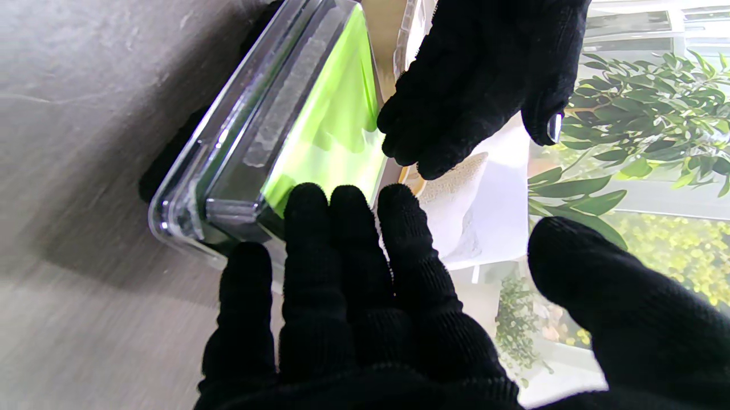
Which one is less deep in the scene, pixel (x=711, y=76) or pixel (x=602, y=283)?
pixel (x=602, y=283)
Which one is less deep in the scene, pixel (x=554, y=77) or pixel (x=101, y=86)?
pixel (x=101, y=86)
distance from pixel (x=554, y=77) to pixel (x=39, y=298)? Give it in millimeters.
235 millimeters
